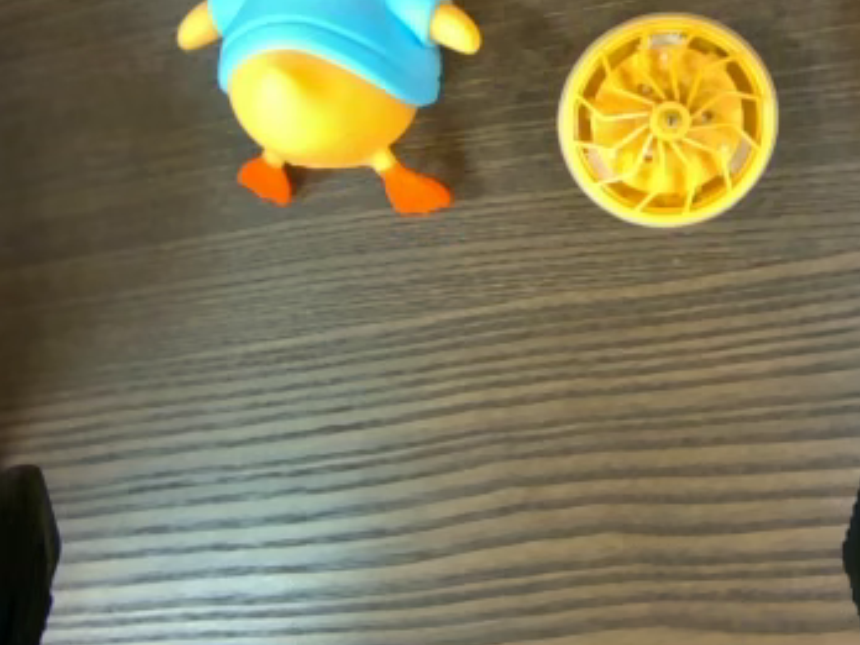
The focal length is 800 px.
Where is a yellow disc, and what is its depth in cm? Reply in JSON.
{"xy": [670, 97], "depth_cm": 19.1}
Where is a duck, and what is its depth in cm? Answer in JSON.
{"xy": [334, 33], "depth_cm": 18.7}
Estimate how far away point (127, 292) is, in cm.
25.5
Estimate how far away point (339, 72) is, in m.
0.187
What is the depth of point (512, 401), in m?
0.235
